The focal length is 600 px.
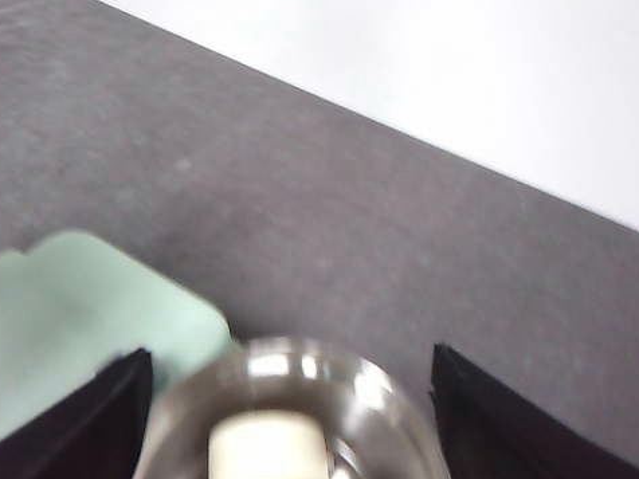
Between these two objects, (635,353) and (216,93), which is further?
(216,93)

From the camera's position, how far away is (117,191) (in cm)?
60.2

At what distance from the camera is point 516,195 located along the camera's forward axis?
2.166 feet

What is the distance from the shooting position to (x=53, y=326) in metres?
0.386

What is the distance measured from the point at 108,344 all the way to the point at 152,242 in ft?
0.635

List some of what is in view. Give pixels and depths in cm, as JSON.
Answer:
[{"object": "bun", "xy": [266, 460], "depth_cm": 30.1}, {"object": "steamer", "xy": [161, 460], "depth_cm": 29.9}]

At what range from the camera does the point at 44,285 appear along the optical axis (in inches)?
16.02

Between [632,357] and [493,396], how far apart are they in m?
0.499

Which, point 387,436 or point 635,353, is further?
point 635,353

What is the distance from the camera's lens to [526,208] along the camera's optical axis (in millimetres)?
646

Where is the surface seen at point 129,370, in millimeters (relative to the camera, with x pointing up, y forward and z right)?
(-23, 107, -34)

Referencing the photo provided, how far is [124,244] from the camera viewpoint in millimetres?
556

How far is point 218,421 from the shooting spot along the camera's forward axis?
1.051ft

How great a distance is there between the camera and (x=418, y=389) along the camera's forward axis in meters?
0.489

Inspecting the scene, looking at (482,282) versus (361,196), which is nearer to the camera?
(482,282)

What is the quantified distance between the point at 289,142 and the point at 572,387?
0.374 meters

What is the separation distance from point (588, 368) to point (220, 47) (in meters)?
0.569

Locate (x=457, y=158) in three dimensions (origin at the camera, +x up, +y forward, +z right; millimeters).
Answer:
(92, 693, 156)
